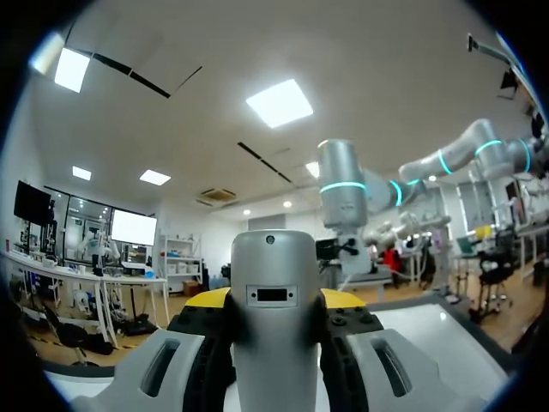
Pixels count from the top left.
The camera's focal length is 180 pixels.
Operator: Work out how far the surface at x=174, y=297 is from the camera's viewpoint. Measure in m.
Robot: 3.39 metres.
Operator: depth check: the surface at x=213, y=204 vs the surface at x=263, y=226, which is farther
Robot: The surface at x=263, y=226.
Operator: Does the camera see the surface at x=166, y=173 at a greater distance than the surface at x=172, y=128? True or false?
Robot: True.
